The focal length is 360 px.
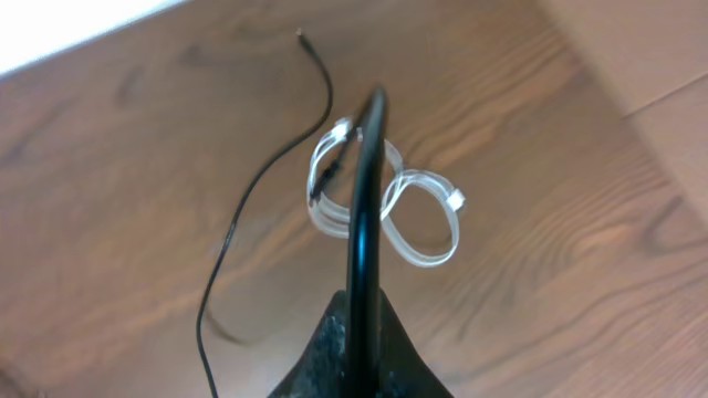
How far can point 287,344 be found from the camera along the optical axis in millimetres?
385

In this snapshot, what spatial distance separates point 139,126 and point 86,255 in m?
0.16

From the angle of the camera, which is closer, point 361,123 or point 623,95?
point 361,123

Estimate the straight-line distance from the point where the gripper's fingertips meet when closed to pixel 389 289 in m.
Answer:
0.32

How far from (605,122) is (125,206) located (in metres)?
0.61

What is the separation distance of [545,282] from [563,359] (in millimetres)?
87

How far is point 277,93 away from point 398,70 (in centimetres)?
15.9

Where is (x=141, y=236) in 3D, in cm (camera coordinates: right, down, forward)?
(-23.3, 4.3, 39.6)

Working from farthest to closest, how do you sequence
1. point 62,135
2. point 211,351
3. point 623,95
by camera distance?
point 623,95 → point 62,135 → point 211,351

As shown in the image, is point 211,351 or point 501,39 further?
point 501,39

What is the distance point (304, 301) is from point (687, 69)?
500mm

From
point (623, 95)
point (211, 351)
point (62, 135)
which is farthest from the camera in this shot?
point (623, 95)

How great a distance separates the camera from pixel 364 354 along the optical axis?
0.07 m

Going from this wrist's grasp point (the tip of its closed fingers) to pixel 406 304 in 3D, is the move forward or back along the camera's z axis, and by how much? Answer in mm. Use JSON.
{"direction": "forward", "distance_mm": 309}

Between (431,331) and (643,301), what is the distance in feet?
0.86

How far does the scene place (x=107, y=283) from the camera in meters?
0.38

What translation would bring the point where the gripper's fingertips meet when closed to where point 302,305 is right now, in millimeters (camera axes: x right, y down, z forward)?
(-53, 84, 300)

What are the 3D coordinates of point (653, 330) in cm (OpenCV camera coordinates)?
(35.6, 15.6, 41.9)

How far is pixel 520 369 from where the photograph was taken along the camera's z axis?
1.305 ft

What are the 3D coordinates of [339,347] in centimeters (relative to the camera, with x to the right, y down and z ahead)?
(-0.2, 2.8, 6.6)

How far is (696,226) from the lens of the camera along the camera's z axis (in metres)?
0.45

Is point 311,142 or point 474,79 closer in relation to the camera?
point 311,142

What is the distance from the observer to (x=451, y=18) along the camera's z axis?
48.8cm

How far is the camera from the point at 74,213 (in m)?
0.39

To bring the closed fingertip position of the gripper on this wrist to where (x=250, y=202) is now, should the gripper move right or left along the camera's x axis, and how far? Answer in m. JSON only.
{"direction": "left", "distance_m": 0.115}

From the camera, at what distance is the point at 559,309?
41.6cm

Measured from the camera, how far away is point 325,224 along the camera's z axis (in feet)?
1.36
